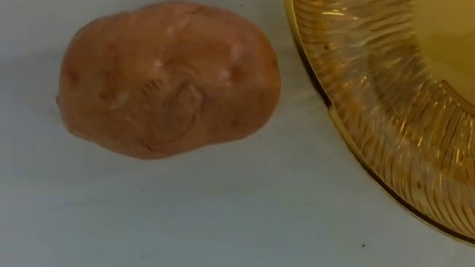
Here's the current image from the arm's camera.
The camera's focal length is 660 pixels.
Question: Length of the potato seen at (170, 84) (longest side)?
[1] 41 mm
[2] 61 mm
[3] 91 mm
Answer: 3

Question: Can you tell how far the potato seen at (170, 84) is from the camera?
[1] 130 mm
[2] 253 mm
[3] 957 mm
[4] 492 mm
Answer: 2

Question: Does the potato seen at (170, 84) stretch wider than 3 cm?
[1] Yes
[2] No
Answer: 1

